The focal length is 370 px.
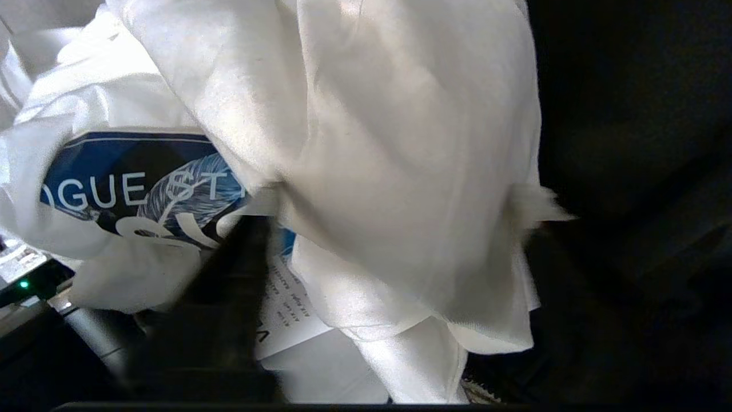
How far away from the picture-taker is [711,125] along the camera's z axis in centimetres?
13.8

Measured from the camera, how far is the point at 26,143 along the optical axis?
7.31 inches

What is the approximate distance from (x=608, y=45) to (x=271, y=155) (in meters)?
0.130

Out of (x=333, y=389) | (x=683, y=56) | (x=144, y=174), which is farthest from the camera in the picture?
(x=333, y=389)

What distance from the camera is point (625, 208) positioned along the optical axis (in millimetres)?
154

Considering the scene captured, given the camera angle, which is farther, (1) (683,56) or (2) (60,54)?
(2) (60,54)

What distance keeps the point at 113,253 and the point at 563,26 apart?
0.846 feet

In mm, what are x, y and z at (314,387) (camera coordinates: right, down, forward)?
(-43, 144, 292)

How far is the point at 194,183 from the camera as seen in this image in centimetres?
18.3

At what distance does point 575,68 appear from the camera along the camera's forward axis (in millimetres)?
143

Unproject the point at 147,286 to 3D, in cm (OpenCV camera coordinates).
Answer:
(-14.5, 5.3, 24.0)

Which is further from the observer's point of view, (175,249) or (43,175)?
(175,249)

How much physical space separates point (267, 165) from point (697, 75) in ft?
0.510

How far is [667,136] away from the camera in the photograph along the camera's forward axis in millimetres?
142

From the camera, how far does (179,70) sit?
124 mm

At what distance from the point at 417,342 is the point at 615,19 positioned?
139 mm

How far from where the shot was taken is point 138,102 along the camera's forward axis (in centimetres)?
19.4

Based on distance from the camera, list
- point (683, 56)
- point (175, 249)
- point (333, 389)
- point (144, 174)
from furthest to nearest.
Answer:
point (333, 389) → point (175, 249) → point (144, 174) → point (683, 56)

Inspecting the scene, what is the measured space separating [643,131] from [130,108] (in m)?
0.237

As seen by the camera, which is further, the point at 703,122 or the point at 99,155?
the point at 99,155

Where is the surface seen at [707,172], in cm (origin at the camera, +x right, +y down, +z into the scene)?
(13.2, -1.3, 14.3)

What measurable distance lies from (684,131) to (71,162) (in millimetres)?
273

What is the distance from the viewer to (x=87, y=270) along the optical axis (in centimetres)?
23.7
